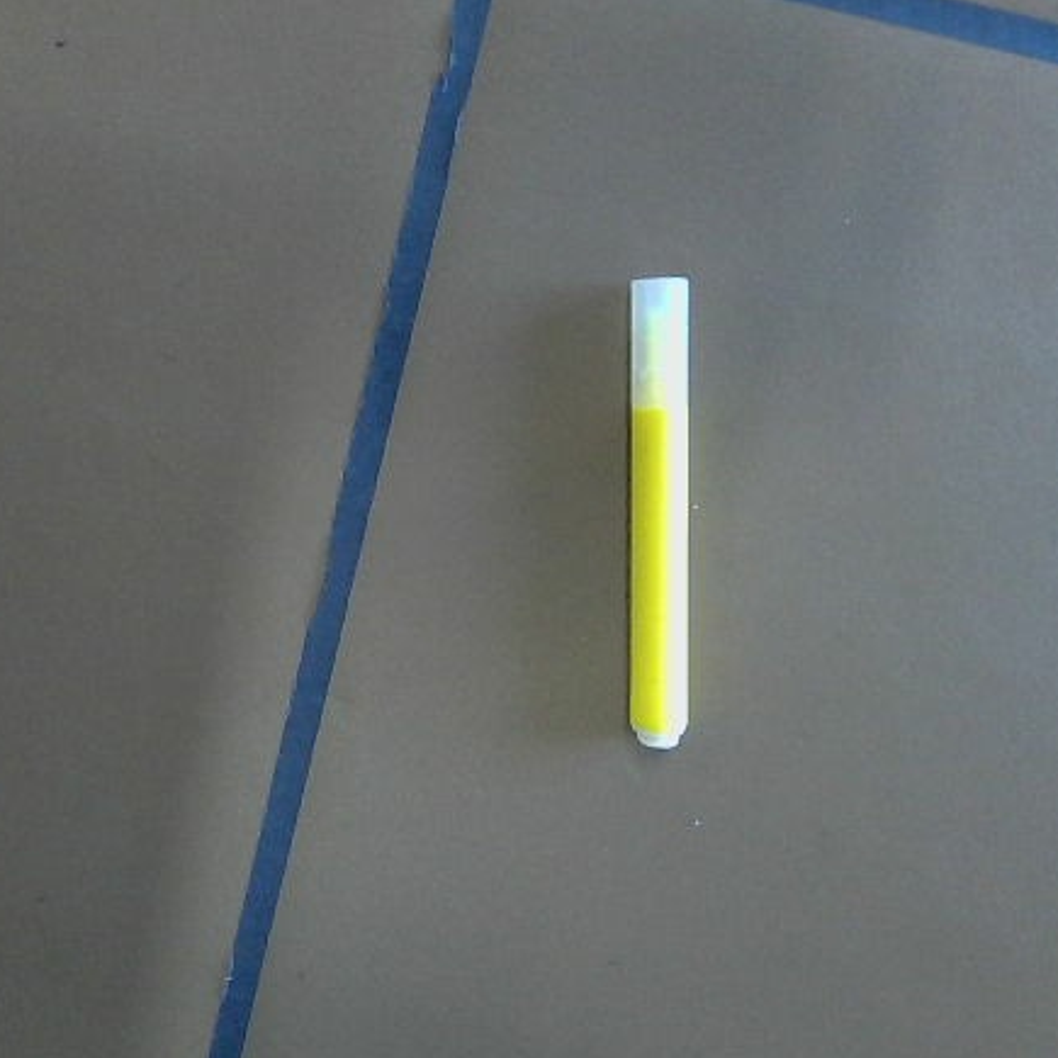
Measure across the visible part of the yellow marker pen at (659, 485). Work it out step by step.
Actual span ~ 13.4 cm
Endpoints: (659, 278), (659, 747)
Span in the image = 747 - 278 = 469 px
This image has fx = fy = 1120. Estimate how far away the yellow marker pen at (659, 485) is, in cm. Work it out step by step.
Distance = focal length * actual span / span in the image = 1120 * 13.4 / 469 = 32.0 cm
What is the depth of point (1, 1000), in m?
0.350
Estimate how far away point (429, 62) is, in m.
0.312
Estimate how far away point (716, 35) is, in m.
0.308
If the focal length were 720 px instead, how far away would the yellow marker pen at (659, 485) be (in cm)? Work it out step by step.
Distance = focal length * actual span / span in the image = 720 * 13.4 / 469 = 20.6 cm
